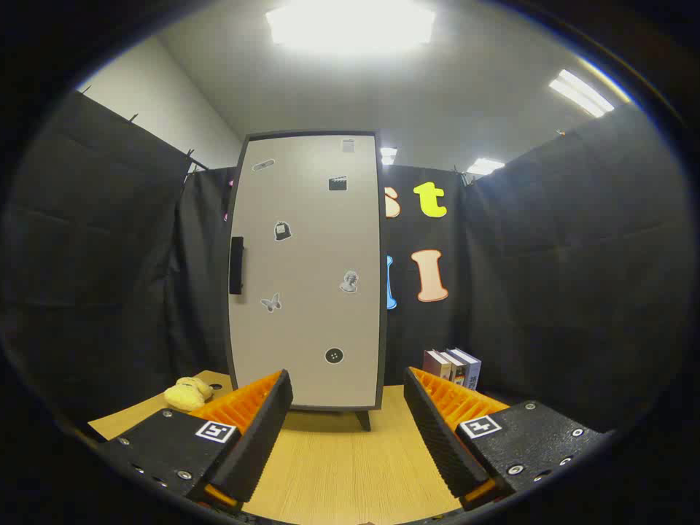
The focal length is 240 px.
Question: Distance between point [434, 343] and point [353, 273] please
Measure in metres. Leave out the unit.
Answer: 1.024

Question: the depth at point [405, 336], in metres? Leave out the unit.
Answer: 1.265

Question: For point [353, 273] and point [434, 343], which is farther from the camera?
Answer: point [434, 343]

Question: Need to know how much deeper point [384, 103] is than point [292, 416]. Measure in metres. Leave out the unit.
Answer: 1.563

